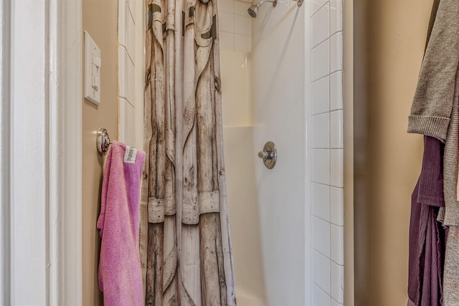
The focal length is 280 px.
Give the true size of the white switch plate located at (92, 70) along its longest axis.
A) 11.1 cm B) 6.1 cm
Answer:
A
